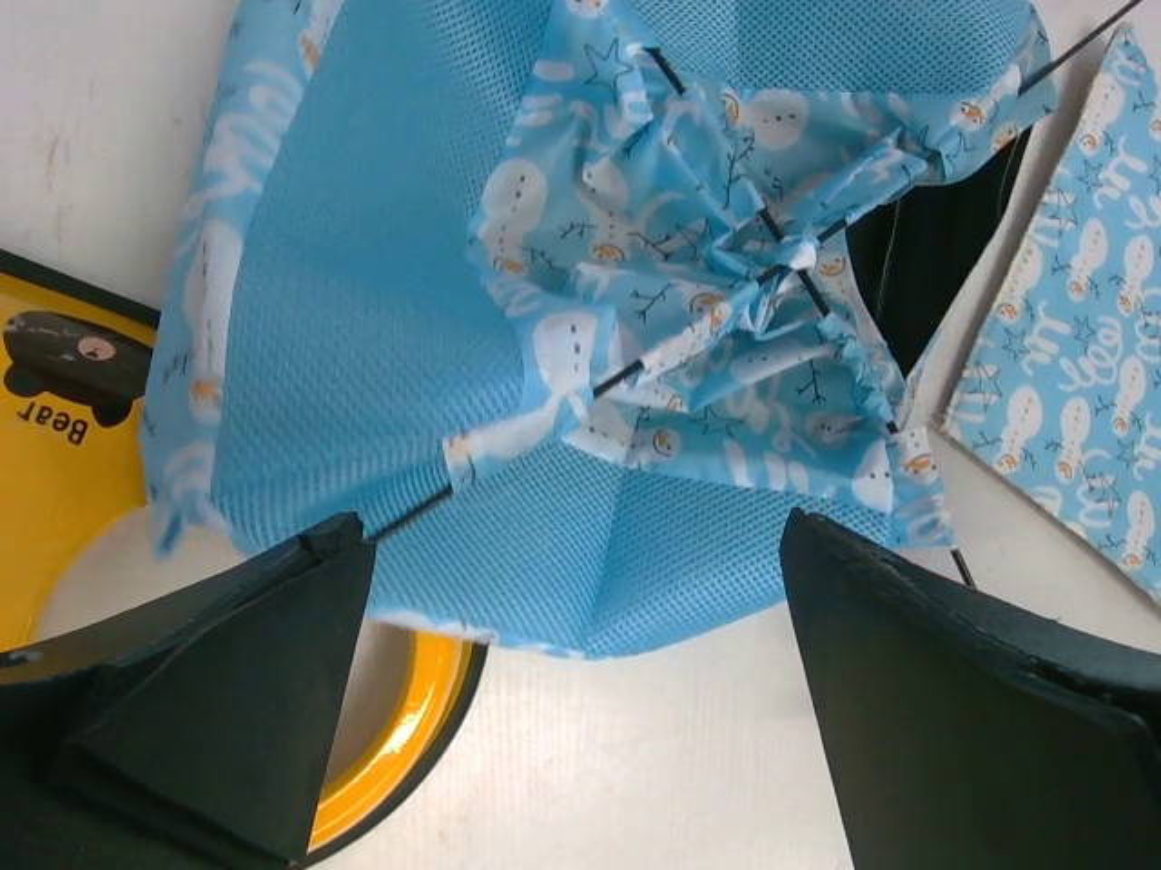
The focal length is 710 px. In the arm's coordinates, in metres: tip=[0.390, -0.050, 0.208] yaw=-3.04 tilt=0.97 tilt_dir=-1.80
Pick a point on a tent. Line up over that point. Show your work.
Tent: at (599, 365)
Going straight down, the gripper lands at: (450, 498)
Gap right in the picture ~ 0.056 m
Gap up in the picture ~ 0.049 m
Picture right, in the arm's axes = (cos(yaw), sin(yaw)) = (cos(-3.04), sin(-3.04)) = (-0.995, -0.101)
Picture up, in the arm's axes = (-sin(yaw), cos(yaw)) = (0.101, -0.995)
Move = gap right * picture right + gap up * picture up = 0.056 * (-0.995, -0.101) + 0.049 * (0.101, -0.995) = (-0.051, -0.054) m
Goal = tip + move = (0.390, -0.050) + (-0.051, -0.054) = (0.339, -0.104) m
Length of the move = sqrt((-0.051)**2 + (-0.054)**2) = 0.074 m
Lined up before the move (within 0.02 m)? 0.074 >= 0.02, so no
